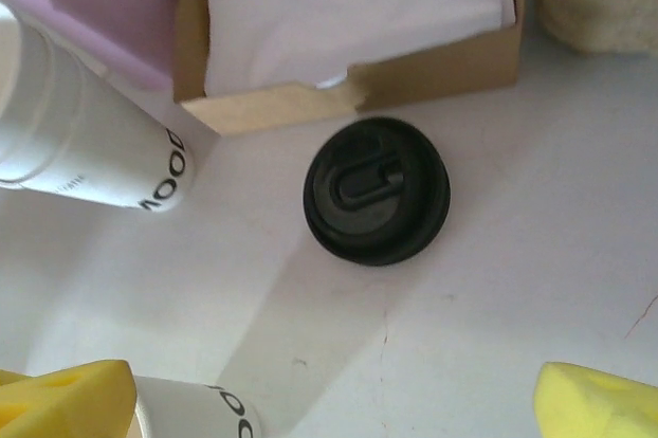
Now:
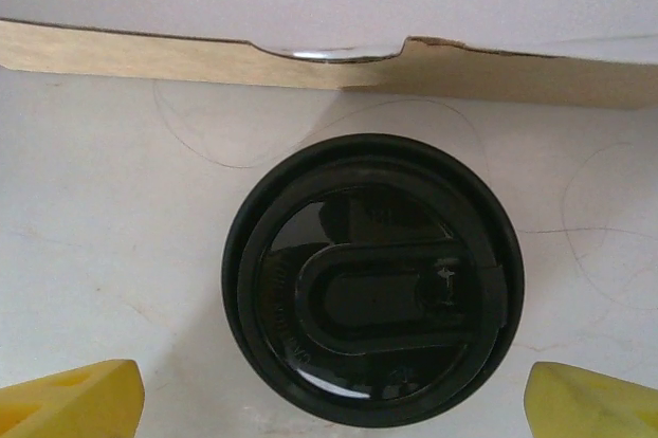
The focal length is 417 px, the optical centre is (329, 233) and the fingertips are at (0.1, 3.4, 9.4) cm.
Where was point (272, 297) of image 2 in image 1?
[319, 193]
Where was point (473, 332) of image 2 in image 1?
[406, 181]
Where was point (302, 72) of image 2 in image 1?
[328, 99]
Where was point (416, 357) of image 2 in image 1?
[383, 201]
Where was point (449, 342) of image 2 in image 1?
[396, 188]
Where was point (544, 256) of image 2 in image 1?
[477, 170]
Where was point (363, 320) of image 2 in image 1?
[356, 191]
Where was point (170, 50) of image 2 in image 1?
[274, 97]
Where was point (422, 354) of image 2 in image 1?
[386, 199]
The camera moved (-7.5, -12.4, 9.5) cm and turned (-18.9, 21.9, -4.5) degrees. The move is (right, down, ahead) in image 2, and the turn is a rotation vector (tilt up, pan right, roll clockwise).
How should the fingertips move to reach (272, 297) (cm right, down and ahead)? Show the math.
Same point in image 1: (319, 193)
Lens distortion: small
Corrected for the turn = (319, 193) rotated by (18.9, -21.9, 4.5) degrees = (149, 23)
Disparity in y = 23 - 297 = -274 px
Pixels from centre = 23 - 233 = -210 px
Depth = (focal length · move down - pixels from centre · move ahead) / disparity = (417 · (-12.4) - (-210) · 9.5) / (-274) = (-5170.8 - (-1995)) / (-274) = -3175.8 / (-274) = 11.6 cm
Right of the camera = (x - centre x) · depth / focal length = (272 - 329) · 11.6 / 417 = -1.6 cm
Down from the camera = (y - centre y) · depth / focal length = (297 - 233) · 11.6 / 417 = 1.8 cm
From the fingertips = (right, down, depth) - fingertips = (-1.6, 1.8, 11.6) - (0.1, 3.4, 9.4) = (-1.7, -1.6, 2.2) cm
Between the fingers? no
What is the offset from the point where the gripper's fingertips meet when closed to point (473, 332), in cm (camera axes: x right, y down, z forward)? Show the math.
Same point in image 1: (406, 181)
Lens distortion: small
Corrected for the turn = (406, 181) rotated by (18.9, -21.9, 4.5) degrees = (253, 28)
Disparity in y = 28 - 332 = -304 px
Pixels from centre = 28 - 233 = -205 px
Depth = (focal length · move down - pixels from centre · move ahead) / disparity = (417 · (-12.4) - (-205) · 9.5) / (-304) = (-5170.8 - (-1947.5)) / (-304) = -3223.3 / (-304) = 10.6 cm
Right of the camera = (x - centre x) · depth / focal length = (473 - 329) · 10.6 / 417 = 3.7 cm
Down from the camera = (y - centre y) · depth / focal length = (332 - 233) · 10.6 / 417 = 2.5 cm
From the fingertips = (right, down, depth) - fingertips = (3.7, 2.5, 10.6) - (0.1, 3.4, 9.4) = (3.6, -0.9, 1.2) cm
Between the fingers? maybe
